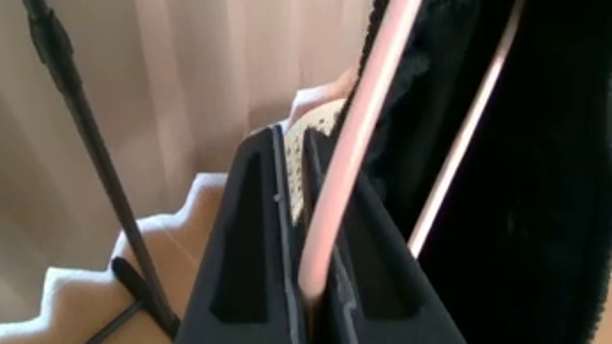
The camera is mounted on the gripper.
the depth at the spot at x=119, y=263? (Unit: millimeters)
1343 millimeters
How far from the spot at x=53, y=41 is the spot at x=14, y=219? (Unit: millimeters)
654 millimeters
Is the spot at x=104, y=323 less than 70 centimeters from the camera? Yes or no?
no
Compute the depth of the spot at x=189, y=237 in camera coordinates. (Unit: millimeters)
1436 millimeters
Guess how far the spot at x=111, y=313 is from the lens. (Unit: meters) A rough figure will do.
1.29 meters
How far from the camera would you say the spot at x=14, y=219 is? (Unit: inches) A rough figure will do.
41 inches
